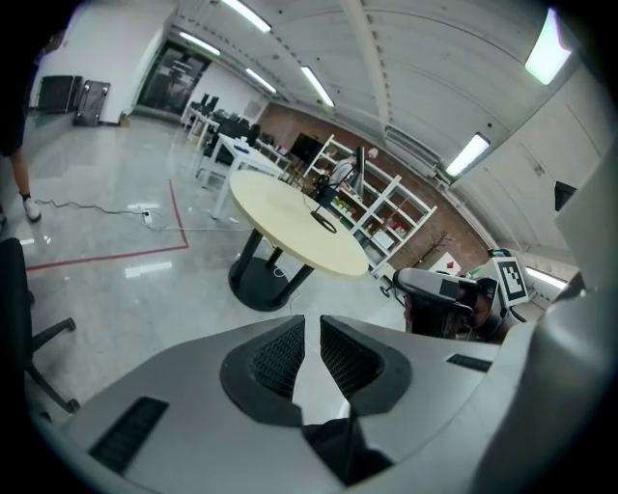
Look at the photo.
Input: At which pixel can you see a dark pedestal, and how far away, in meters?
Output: [262, 281], 1.19 m
